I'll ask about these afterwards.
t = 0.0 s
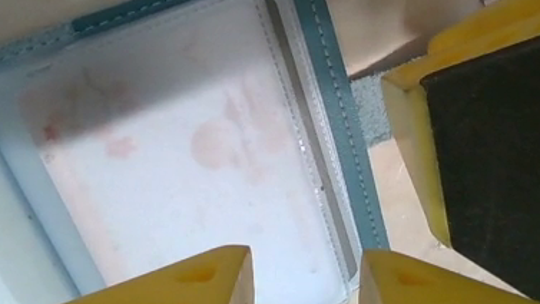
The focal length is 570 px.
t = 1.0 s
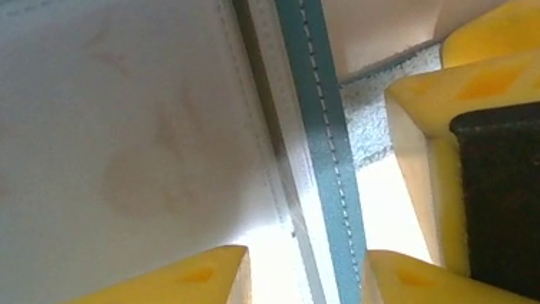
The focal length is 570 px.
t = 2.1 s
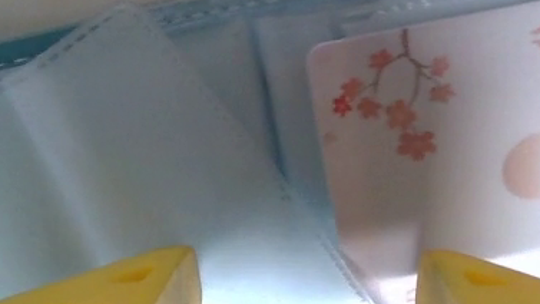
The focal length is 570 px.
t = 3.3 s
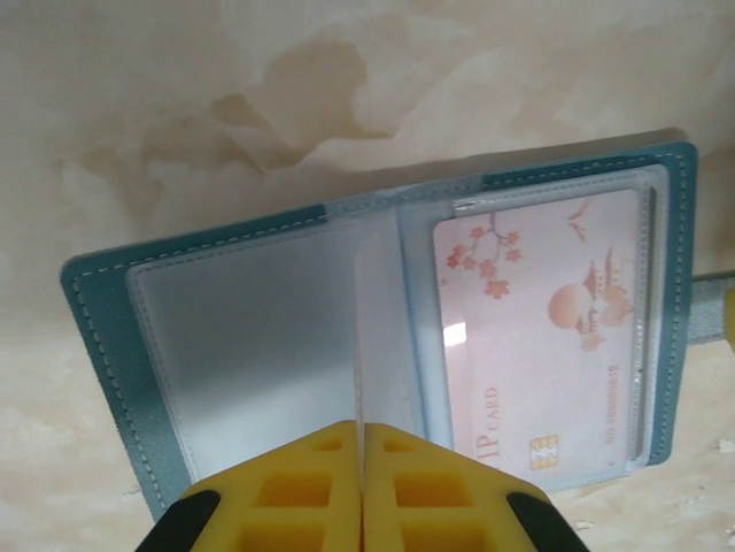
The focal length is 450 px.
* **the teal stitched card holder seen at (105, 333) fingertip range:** 8 centimeters
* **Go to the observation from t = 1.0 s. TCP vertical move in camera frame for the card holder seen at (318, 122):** up
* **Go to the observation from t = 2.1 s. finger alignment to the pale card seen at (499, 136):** right: 3 centimeters; up: 2 centimeters
